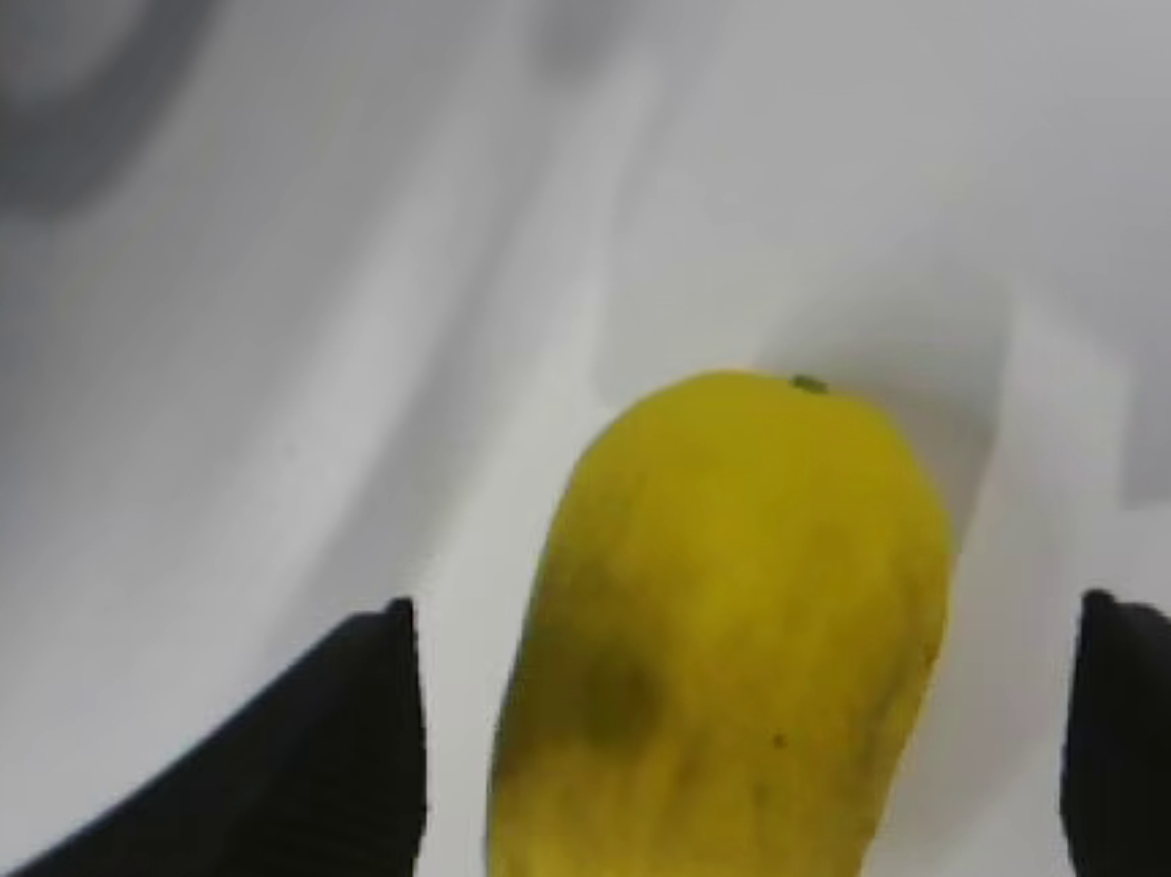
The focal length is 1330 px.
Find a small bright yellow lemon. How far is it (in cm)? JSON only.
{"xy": [718, 699], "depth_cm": 11.2}
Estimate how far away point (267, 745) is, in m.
0.09
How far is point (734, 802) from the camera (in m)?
0.11
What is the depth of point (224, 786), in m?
0.09
